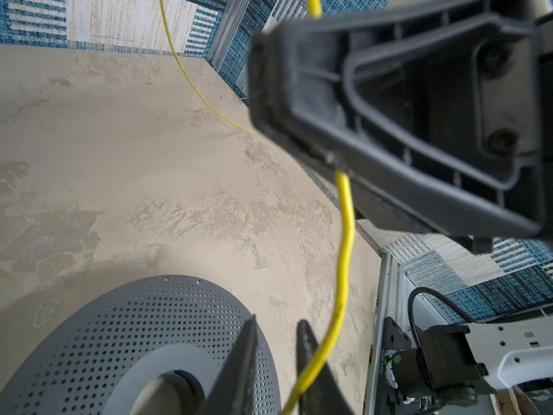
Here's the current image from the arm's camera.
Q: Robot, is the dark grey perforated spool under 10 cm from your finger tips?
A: no
